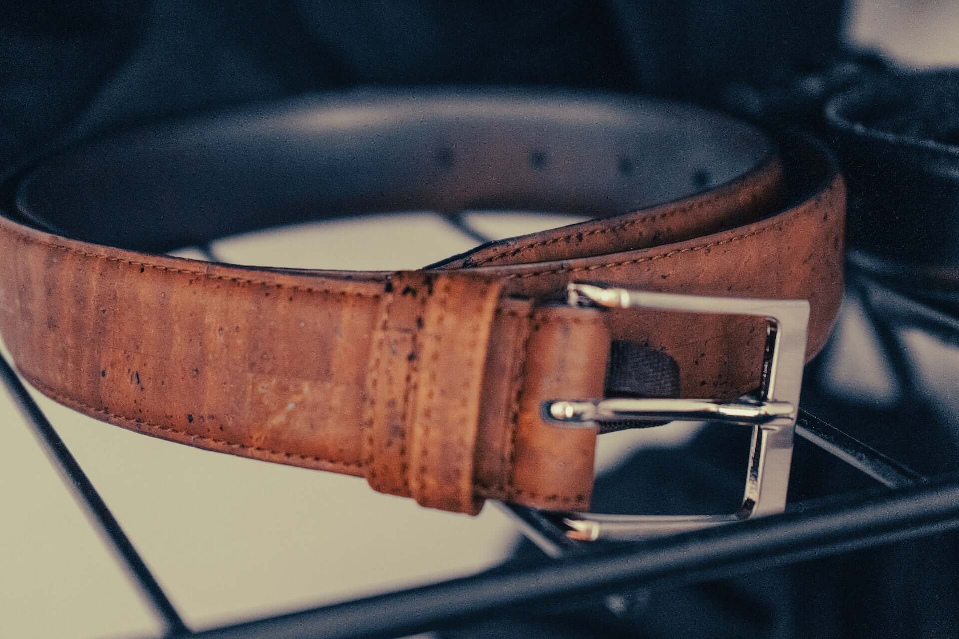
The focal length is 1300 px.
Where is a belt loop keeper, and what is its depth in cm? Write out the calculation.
Location: (451, 389)
Opposite edges: (439, 508), (460, 272)
Apparent size = sqrt((460 - 439)^2 + (508 - 272)^2) = 237 px
Actual size ≈ 3.9 cm
Depth = focal length * actual size / apparent size = 1300 * 3.9 / 237 = 21.4 cm
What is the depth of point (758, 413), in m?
0.220
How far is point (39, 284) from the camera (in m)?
0.255
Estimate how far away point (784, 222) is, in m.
0.259
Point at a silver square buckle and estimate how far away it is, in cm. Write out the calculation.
Location: (742, 411)
Opposite edges: (572, 537), (807, 306)
Apparent size = sqrt((807 - 572)^2 + (537 - 306)^2) = 330 px
Actual size ≈ 5.6 cm
Depth = focal length * actual size / apparent size = 1300 * 5.6 / 330 = 22.1 cm
